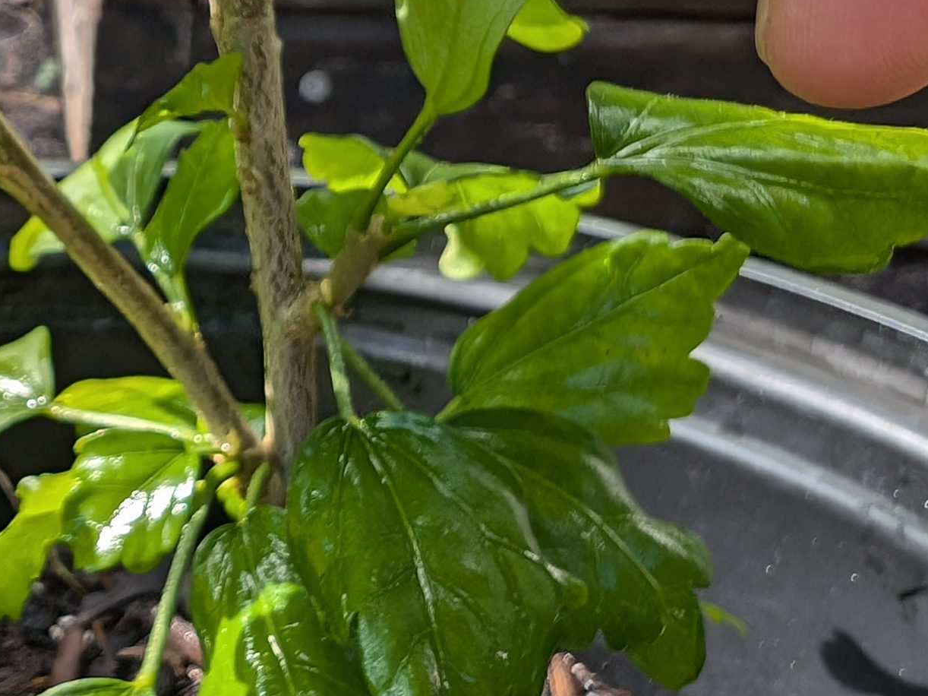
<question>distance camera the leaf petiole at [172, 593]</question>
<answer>16.6 centimeters.</answer>
